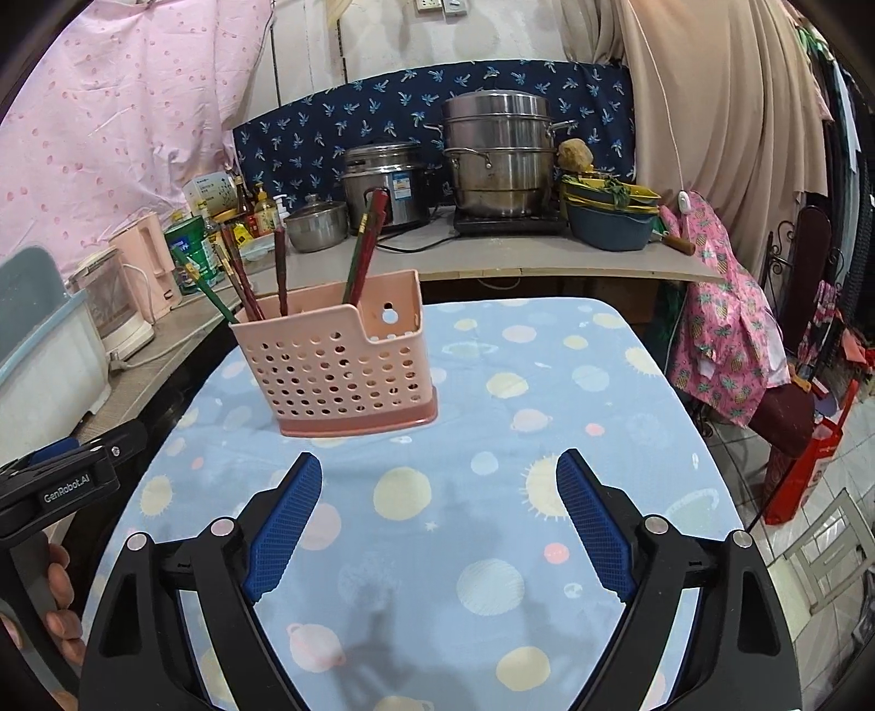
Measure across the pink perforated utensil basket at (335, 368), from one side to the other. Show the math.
Physical size ≈ 16.0 cm
Edges: (321, 285), (346, 435)
Size in pixels = √((346 − 321)² + (435 − 285)²) = 152 px
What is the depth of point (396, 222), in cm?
85.8
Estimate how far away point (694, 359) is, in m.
0.703
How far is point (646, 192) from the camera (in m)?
0.622
